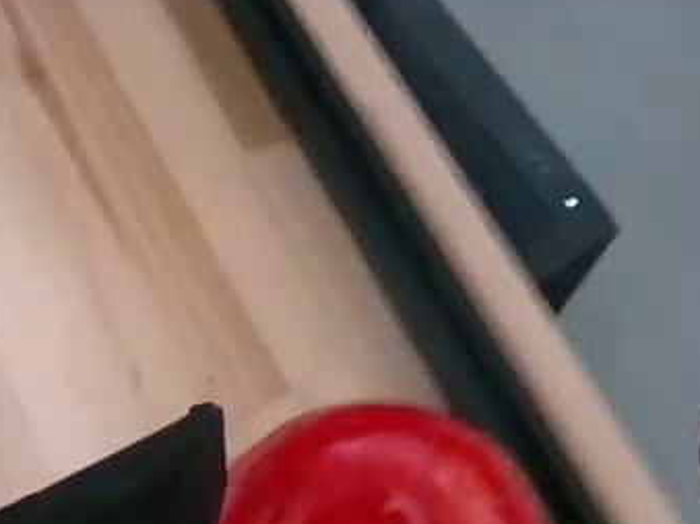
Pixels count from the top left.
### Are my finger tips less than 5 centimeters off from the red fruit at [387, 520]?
Yes.

